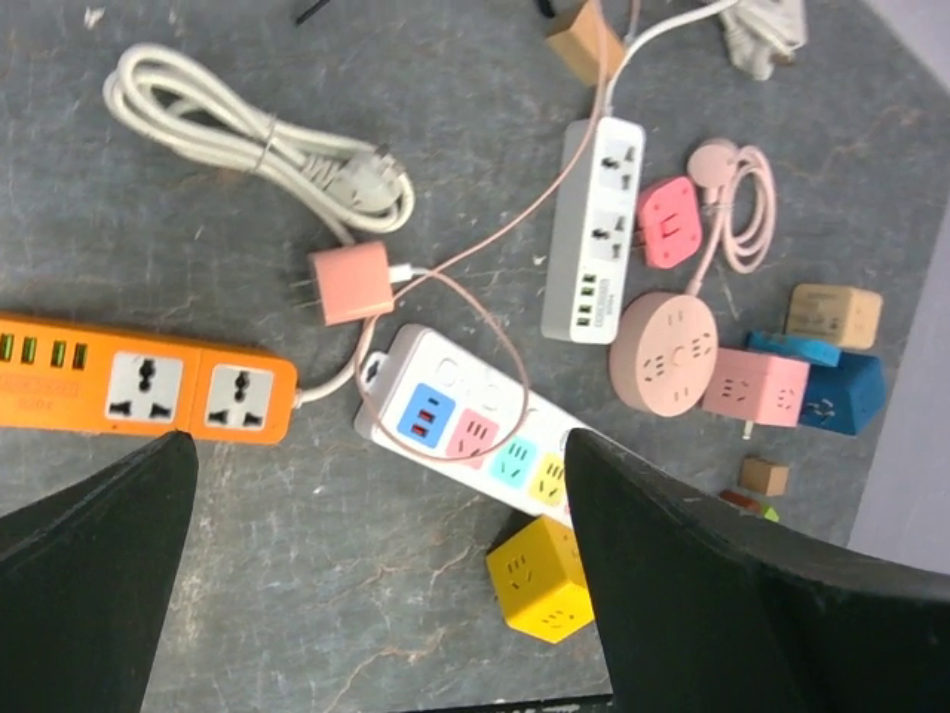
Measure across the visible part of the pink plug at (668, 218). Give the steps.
True span ≈ 6.8 cm
Endpoints: (661, 182), (678, 263)
Span in pixels = sqrt((678 - 661)^2 + (263 - 182)^2) = 83 px
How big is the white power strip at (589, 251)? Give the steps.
True span ≈ 15.7 cm
Endpoints: (577, 342), (608, 117)
Span in pixels = sqrt((608 - 577)^2 + (342 - 117)^2) = 227 px
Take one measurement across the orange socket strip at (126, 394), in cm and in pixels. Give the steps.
True span ≈ 5.1 cm
Endpoints: (122, 433), (135, 332)
Span in pixels = sqrt((135 - 122)^2 + (433 - 332)^2) = 102 px
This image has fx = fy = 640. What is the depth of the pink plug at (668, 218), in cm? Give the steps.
Distance = focal length * true span / span in pixels = 640 * 6.8 / 83 = 52.4 cm
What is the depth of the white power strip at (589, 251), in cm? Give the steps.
Distance = focal length * true span / span in pixels = 640 * 15.7 / 227 = 44.3 cm
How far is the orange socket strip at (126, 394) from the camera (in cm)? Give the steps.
Distance = focal length * true span / span in pixels = 640 * 5.1 / 102 = 32.0 cm
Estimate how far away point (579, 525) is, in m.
0.136
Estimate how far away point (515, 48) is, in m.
0.432
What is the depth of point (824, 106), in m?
0.613
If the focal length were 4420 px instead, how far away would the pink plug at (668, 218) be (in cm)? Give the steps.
Distance = focal length * true span / span in pixels = 4420 * 6.8 / 83 = 362.1 cm
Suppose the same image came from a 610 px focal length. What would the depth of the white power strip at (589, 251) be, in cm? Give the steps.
Distance = focal length * true span / span in pixels = 610 * 15.7 / 227 = 42.2 cm
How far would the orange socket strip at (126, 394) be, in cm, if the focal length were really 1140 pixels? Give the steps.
Distance = focal length * true span / span in pixels = 1140 * 5.1 / 102 = 57.0 cm
